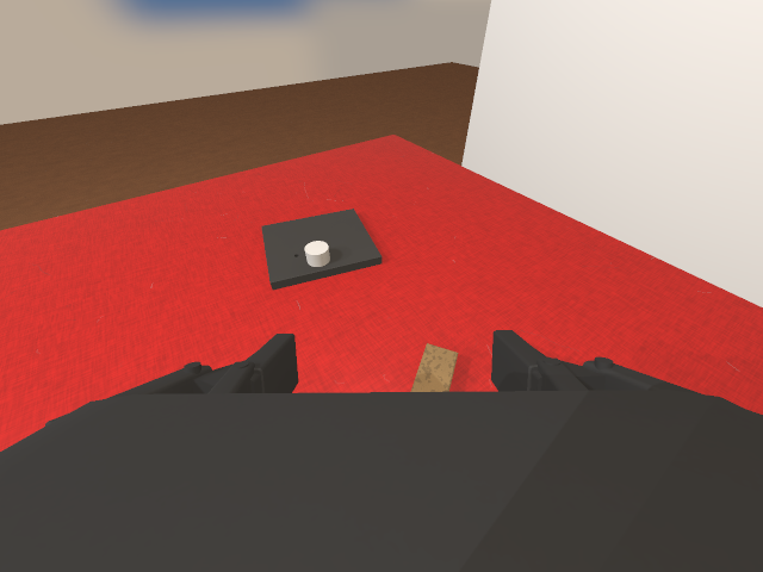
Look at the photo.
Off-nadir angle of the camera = 46 deg
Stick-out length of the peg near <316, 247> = 1.4 centimetres
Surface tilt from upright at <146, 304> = 90 deg
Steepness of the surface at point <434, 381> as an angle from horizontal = 0 deg
